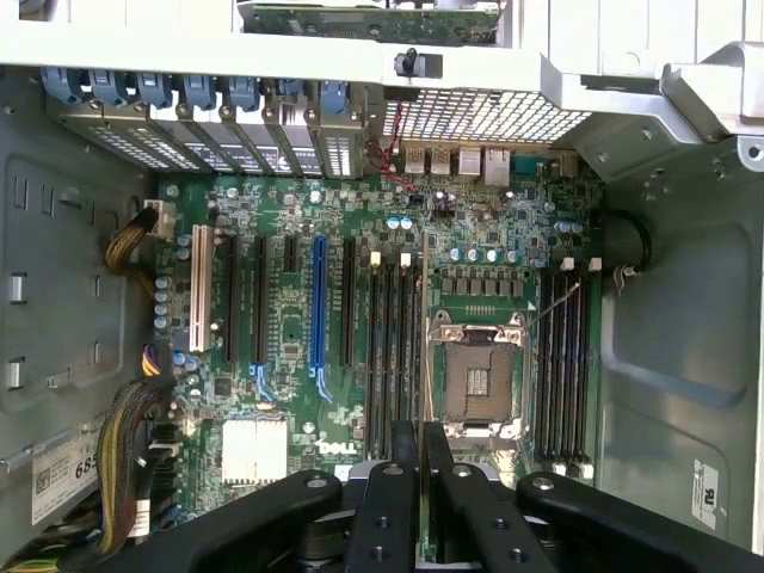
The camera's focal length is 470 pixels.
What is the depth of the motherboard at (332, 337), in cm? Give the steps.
Real size ≈ 30.7 cm
Edges: (171, 347), (596, 323)
Size in the image = √((596 - 171)² + (347 - 323)²) = 426 px
Depth = focal length · real size / size in the image = 470 · 30.7 / 426 = 33.9 cm
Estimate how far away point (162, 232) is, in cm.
31.4
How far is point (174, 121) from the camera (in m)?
0.227
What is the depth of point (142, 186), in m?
0.322
